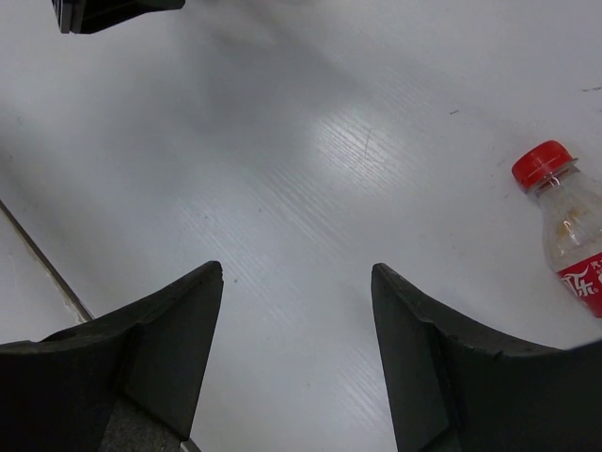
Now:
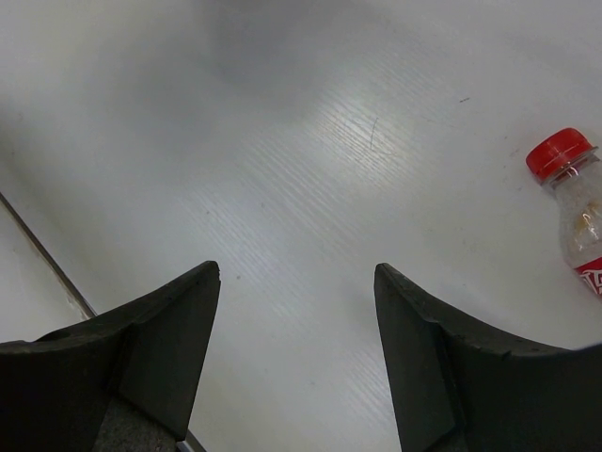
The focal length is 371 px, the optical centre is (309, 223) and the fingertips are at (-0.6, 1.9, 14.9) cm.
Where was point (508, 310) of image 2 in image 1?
[496, 311]
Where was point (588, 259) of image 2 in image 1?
[569, 263]
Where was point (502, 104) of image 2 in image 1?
[490, 116]
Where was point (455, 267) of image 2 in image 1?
[446, 271]
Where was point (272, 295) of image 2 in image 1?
[268, 298]
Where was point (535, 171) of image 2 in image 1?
[520, 181]
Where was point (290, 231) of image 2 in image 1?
[286, 235]
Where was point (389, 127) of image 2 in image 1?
[383, 137]
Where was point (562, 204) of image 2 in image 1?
[545, 212]
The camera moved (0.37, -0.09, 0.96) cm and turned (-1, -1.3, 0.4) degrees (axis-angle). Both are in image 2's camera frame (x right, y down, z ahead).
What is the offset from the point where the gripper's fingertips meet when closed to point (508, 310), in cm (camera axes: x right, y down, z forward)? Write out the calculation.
Same point in image 1: (496, 311)
Lens distortion: small
With the camera's turn undone = (496, 311) rotated by (1, 1.3, -0.4) degrees = (507, 304)
Shift in y = 304 - 310 = -6 px, too small to triangulate
Depth by eye: about 23.2 cm
Right of the camera: about 12.6 cm
Down from the camera: about 5.5 cm
From the fingertips = (right, down, depth) - fingertips = (12.6, 5.5, 23.2) - (-0.6, 1.9, 14.9) = (13.2, 3.6, 8.3) cm
Is that point where the fingertips would close? no
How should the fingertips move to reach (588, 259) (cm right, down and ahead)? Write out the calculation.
Same point in image 1: (569, 263)
Lens distortion: small
With the camera's turn undone = (569, 263) rotated by (1, 1.3, -0.4) degrees = (582, 255)
Shift in x = 582 - 588 = -6 px, too small to triangulate
Depth by eye: about 18.7 cm
Right of the camera: about 14.3 cm
Down from the camera: about 1.8 cm
From the fingertips = (right, down, depth) - fingertips = (14.3, 1.8, 18.7) - (-0.6, 1.9, 14.9) = (14.9, -0.1, 3.8) cm
Is that point where the fingertips would close? no
